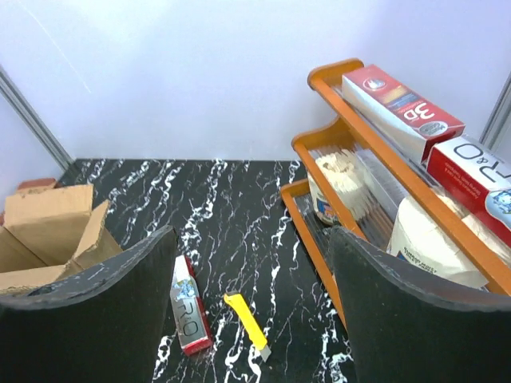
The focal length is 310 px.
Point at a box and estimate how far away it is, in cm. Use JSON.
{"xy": [53, 237], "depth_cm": 56.0}
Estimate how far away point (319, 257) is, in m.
0.625
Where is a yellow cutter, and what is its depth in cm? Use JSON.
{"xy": [233, 298], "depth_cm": 60.8}
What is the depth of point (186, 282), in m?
0.608
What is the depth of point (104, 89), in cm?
79.9
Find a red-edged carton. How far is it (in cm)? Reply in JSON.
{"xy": [413, 124], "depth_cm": 38.9}
